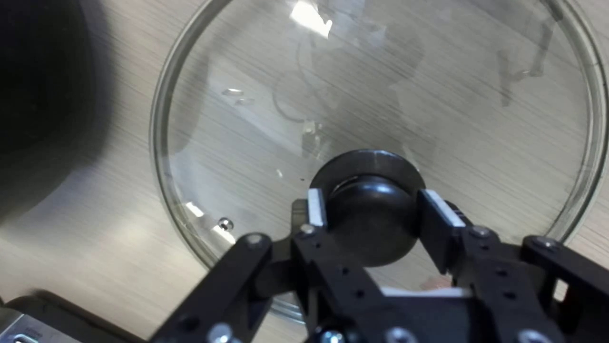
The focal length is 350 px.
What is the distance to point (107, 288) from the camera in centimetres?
30.6

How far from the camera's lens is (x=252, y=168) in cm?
23.7

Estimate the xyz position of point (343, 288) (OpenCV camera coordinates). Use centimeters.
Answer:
(0.9, 3.0, 8.9)

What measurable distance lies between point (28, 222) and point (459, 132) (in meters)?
0.333

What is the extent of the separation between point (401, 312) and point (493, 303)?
24mm

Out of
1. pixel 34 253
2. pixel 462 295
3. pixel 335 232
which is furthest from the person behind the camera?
pixel 34 253

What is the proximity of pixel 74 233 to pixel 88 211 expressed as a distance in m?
0.028

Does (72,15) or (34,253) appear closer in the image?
(72,15)

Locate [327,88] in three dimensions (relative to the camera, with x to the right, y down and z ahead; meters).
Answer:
(0.012, -0.050, 0.205)

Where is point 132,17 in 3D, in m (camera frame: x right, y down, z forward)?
(-0.102, -0.091, 0.205)

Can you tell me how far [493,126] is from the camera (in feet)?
0.656

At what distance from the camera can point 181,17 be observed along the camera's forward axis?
0.201 meters

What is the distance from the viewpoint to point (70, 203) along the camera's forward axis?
27.2cm

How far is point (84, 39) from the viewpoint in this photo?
202mm

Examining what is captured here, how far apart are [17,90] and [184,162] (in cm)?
10.2

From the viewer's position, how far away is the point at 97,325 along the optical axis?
1.029 ft

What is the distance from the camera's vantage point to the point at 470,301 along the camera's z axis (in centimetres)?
9.5

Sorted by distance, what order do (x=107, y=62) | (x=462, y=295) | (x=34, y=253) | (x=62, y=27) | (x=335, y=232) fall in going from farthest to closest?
1. (x=34, y=253)
2. (x=107, y=62)
3. (x=62, y=27)
4. (x=335, y=232)
5. (x=462, y=295)

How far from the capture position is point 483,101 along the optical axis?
0.638 feet

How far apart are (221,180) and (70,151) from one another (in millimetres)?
92

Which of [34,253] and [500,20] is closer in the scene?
[500,20]

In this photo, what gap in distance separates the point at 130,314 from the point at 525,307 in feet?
1.083

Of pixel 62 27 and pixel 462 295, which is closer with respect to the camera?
pixel 462 295
